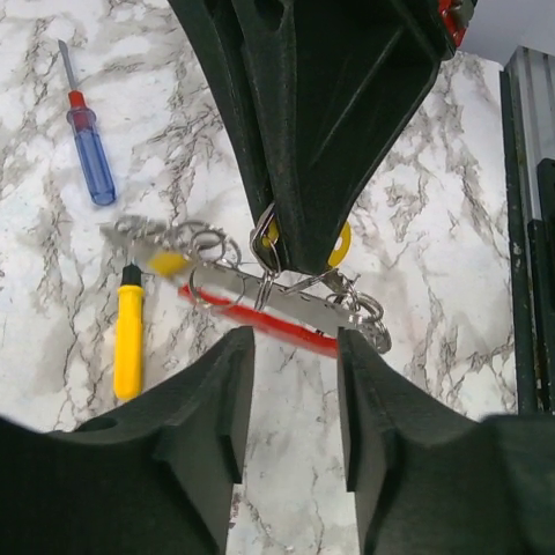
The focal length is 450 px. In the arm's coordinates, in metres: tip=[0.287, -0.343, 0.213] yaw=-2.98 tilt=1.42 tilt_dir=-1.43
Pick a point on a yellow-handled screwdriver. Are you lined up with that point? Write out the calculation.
Yellow-handled screwdriver: at (128, 341)
Going straight down, the gripper lands at: (257, 452)
Error right in the image: about -0.096 m
Error up in the image: about 0.066 m
Image right, in the arm's axes = (cos(yaw), sin(yaw)) = (cos(-2.98), sin(-2.98)) = (-0.987, -0.161)
Image up, in the arm's axes = (-sin(yaw), cos(yaw)) = (0.161, -0.987)
Move = error right * image right + error up * image up = -0.096 * (-0.987, -0.161) + 0.066 * (0.161, -0.987) = (0.105, -0.050) m
New position = tip + move = (0.287, -0.343) + (0.105, -0.050) = (0.392, -0.393) m
Length of the move = sqrt(0.105^2 + (-0.050)^2) = 0.116 m
Lined up (within 0.02 m)? 0.116 >= 0.02, so no
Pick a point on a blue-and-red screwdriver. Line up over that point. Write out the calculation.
Blue-and-red screwdriver: at (97, 174)
Going straight down, the gripper lands at: (257, 452)
Error right in the image: about -0.148 m
Error up in the image: about 0.206 m
Image right, in the arm's axes = (cos(yaw), sin(yaw)) = (cos(-2.98), sin(-2.98)) = (-0.987, -0.161)
Image up, in the arm's axes = (-sin(yaw), cos(yaw)) = (0.161, -0.987)
Move = error right * image right + error up * image up = -0.148 * (-0.987, -0.161) + 0.206 * (0.161, -0.987) = (0.179, -0.179) m
New position = tip + move = (0.287, -0.343) + (0.179, -0.179) = (0.466, -0.522) m
Length of the move = sqrt(0.179^2 + (-0.179)^2) = 0.253 m
Lined up before the move (within 0.02 m)? 0.253 >= 0.02, so no
